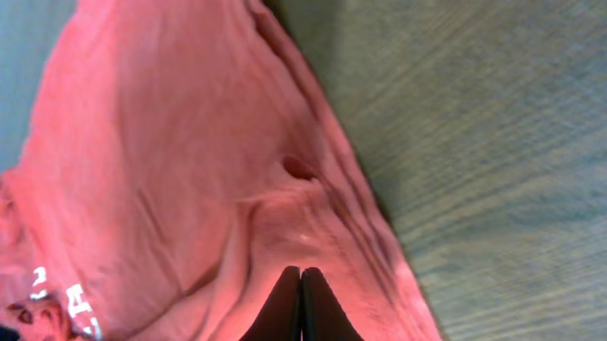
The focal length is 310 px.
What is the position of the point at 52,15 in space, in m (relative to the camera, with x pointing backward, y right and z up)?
(-0.260, -0.211, 0.131)

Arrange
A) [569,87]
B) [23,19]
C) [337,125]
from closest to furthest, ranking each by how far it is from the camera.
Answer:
[569,87], [337,125], [23,19]

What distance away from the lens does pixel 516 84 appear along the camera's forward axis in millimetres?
95

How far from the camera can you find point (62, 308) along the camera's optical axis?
1.243ft

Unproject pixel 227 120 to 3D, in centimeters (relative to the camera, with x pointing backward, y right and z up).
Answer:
(-16.6, -4.0, 2.6)

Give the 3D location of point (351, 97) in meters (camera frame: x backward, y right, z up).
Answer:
(-0.126, 0.021, 0.030)

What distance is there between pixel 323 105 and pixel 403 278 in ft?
0.26

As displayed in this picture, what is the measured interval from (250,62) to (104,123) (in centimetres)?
15.6

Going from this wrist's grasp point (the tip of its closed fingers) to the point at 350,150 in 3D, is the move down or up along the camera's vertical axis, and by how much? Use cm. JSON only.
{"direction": "up", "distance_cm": 4.3}

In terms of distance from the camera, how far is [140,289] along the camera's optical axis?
25.4 centimetres

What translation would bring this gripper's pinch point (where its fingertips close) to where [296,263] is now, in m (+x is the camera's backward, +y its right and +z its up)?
(-0.062, -0.002, -0.013)

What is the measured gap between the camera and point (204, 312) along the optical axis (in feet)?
0.68

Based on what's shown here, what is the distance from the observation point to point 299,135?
0.14 meters

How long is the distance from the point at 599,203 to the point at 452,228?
4.1 centimetres

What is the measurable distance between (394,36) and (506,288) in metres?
0.10

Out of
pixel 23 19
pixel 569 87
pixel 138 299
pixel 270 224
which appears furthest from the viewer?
pixel 23 19

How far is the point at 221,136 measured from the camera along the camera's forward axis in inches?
6.73

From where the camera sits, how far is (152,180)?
8.52 inches

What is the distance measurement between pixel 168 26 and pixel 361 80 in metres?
0.12

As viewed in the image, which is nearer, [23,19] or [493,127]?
[493,127]

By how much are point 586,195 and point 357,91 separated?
0.265ft

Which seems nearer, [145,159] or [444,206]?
[444,206]

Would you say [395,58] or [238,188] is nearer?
[395,58]

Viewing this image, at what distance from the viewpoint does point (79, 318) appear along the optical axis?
0.35 meters

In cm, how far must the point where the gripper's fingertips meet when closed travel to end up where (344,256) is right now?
5.0

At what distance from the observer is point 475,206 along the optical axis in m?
0.11

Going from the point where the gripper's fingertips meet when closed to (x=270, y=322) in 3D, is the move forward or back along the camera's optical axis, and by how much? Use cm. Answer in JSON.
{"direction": "back", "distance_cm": 3.4}
